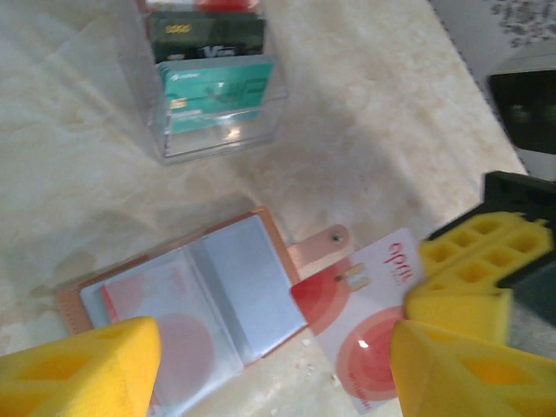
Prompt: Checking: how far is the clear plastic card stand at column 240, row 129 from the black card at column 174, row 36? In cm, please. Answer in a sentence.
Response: A string stretched from the clear plastic card stand at column 240, row 129 to the black card at column 174, row 36 would measure 9.2 cm.

